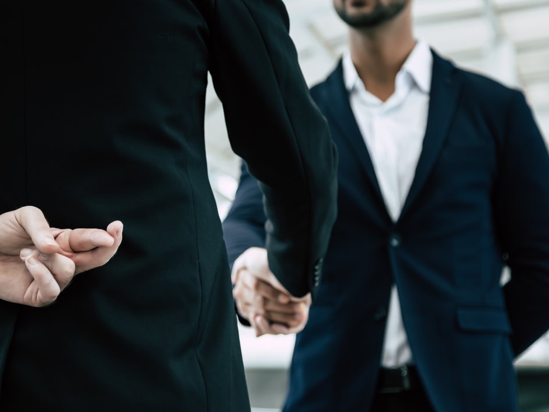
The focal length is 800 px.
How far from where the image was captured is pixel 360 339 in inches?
82.8

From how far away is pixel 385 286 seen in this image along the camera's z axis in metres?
2.14

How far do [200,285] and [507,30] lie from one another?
10.6 metres

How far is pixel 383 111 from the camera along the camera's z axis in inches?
93.5

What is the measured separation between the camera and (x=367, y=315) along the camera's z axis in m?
2.12

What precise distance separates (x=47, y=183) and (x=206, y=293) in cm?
26

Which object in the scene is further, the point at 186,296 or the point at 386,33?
the point at 386,33

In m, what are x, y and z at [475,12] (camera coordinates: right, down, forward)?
(2.62, -2.52, 10.54)

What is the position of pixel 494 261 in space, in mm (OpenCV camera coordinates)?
(597, 150, 2189)

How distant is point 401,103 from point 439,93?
128mm

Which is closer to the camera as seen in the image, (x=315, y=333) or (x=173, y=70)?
(x=173, y=70)

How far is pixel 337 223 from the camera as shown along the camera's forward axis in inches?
87.4

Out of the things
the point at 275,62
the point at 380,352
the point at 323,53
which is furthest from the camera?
the point at 323,53

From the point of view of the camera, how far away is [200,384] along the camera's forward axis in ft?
3.44

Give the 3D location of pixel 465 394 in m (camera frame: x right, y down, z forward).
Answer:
(0.48, 0.48, 2.04)

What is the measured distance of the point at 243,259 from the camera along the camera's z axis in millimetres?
2038

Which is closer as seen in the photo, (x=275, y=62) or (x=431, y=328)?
(x=275, y=62)

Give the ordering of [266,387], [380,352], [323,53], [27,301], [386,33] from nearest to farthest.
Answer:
[27,301], [380,352], [386,33], [323,53], [266,387]

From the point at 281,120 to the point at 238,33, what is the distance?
0.15 m

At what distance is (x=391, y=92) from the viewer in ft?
8.02

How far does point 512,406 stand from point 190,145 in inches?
53.2

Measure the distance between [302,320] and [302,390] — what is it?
0.31m

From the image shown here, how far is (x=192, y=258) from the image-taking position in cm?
108
